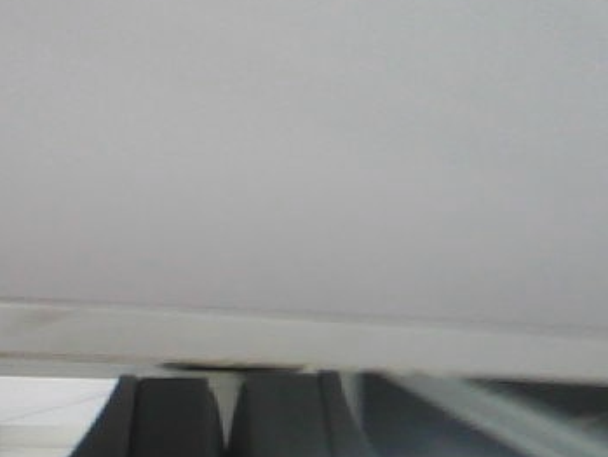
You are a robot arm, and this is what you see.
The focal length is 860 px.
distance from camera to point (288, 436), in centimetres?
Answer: 10.0
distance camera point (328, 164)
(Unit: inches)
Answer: 23.5
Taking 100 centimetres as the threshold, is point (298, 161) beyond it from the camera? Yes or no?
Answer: No.
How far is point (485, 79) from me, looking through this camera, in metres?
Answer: 0.635
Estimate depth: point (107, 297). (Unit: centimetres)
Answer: 55.6
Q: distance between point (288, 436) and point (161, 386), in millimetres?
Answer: 22
